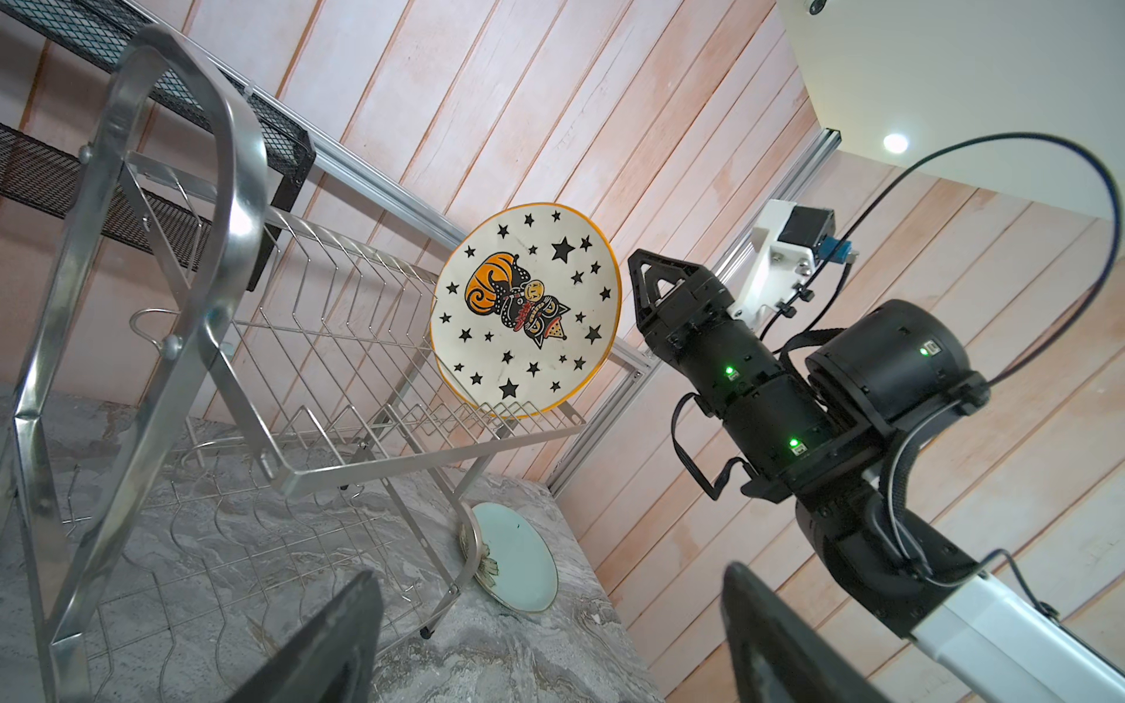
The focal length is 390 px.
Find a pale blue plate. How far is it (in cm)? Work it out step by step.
Position in the image: (521, 579)
Edge pixels: (513, 510), (518, 610)
Apparent span = sqrt((518 - 513)^2 + (610 - 510)^2) = 100 px
Physical span: about 16.4 cm
Distance = focal length * physical span / apparent span = 390 * 16.4 / 100 = 64.0 cm
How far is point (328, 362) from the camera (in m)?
0.56
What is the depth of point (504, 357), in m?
0.42
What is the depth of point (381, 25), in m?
0.41
